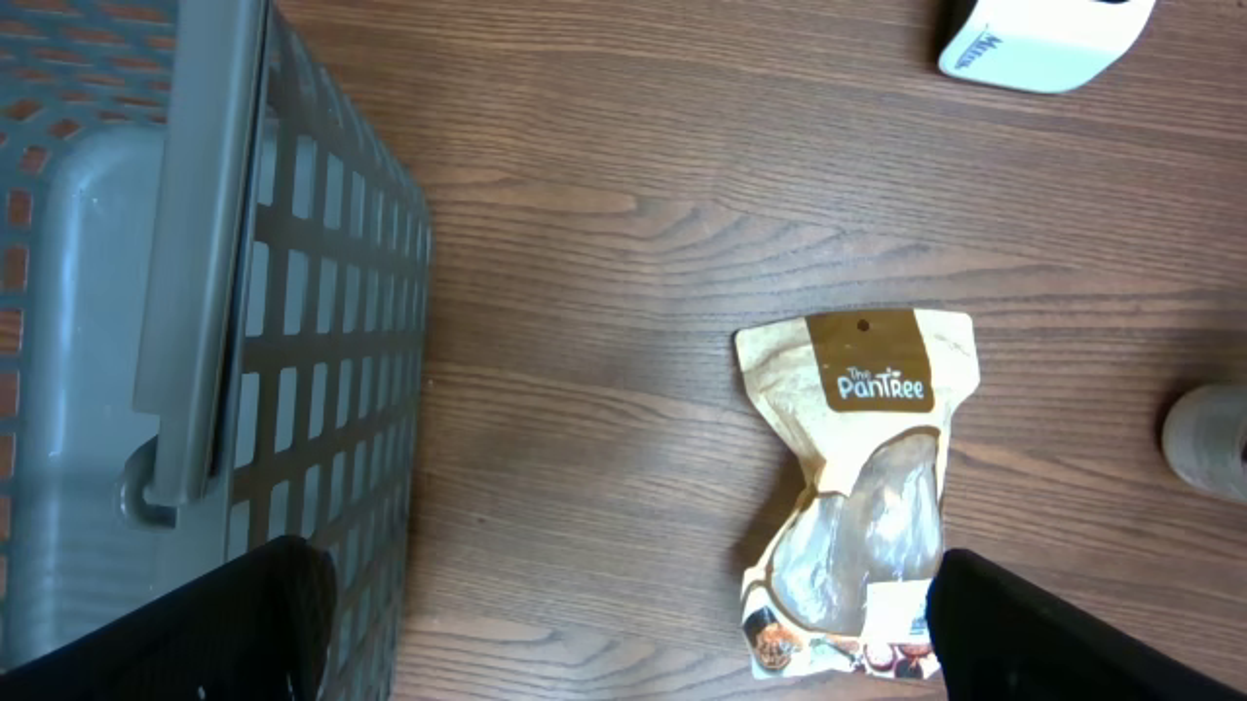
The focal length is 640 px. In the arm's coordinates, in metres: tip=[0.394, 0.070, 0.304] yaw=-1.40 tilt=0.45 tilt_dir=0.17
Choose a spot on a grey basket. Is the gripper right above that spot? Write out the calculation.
Grey basket: at (215, 226)
Where the gripper would land: (624, 400)
Gap right in the picture ≈ -0.094 m
Gap up in the picture ≈ 0.061 m
Picture right, in the arm's axes = (cos(yaw), sin(yaw)) = (cos(-1.40), sin(-1.40)) = (0.170, -0.985)
Picture up, in the arm's axes = (-sin(yaw), cos(yaw)) = (0.985, 0.170)
Move = gap right · picture right + gap up · picture up = -0.094 · (0.170, -0.985) + 0.061 · (0.985, 0.170) = (0.044, 0.103) m
Goal = tip + move = (0.394, 0.070) + (0.044, 0.103) = (0.438, 0.173) m
Length of the move = √(0.044² + 0.103²) = 0.112 m
Lined up (within 0.02 m)? 0.112 ≥ 0.02, so no
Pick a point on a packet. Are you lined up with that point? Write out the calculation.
Packet: at (860, 376)
Where the gripper would land: (624, 400)
Gap right in the picture ≈ 0.139 m
Gap up in the picture ≈ 0.019 m
Picture right, in the arm's axes = (cos(yaw), sin(yaw)) = (cos(-1.40), sin(-1.40)) = (0.170, -0.985)
Picture up, in the arm's axes = (-sin(yaw), cos(yaw)) = (0.985, 0.170)
Move = gap right · picture right + gap up · picture up = 0.139 · (0.170, -0.985) + 0.019 · (0.985, 0.170) = (0.042, -0.134) m
Goal = tip + move = (0.394, 0.070) + (0.042, -0.134) = (0.436, -0.064) m
Length of the move = √(0.042² + (-0.134)²) = 0.140 m
Lined up (within 0.02 m)? 0.140 ≥ 0.02, so no
